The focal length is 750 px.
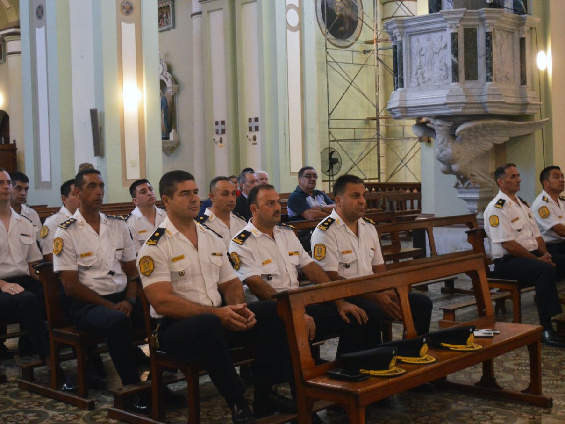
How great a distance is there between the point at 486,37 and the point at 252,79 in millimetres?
7138

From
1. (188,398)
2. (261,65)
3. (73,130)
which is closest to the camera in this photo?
(188,398)

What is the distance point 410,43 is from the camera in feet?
24.5

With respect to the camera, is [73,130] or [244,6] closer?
[73,130]

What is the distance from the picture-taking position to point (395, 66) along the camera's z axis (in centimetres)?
768

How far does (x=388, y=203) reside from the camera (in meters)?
12.5

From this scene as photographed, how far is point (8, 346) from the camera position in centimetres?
551

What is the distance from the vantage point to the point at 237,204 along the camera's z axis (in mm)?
7135

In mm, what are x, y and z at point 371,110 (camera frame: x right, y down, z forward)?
(1979, -2249, 16748)

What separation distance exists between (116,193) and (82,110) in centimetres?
141

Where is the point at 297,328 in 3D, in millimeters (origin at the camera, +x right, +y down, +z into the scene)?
(61, 478, 3099)

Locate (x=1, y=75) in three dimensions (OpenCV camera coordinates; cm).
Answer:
(-764, -372, 2040)

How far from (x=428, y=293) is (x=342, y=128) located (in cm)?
936

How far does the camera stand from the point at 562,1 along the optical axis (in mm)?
8254

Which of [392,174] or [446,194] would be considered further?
[392,174]

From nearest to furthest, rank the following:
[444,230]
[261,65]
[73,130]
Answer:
1. [444,230]
2. [73,130]
3. [261,65]

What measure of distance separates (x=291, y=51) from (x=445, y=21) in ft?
20.7

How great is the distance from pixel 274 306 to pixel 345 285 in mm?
467

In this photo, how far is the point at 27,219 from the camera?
16.4 ft

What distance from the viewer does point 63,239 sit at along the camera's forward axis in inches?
165

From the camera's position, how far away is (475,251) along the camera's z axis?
18.9 feet

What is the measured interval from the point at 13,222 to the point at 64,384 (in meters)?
1.26

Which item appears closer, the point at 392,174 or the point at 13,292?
the point at 13,292
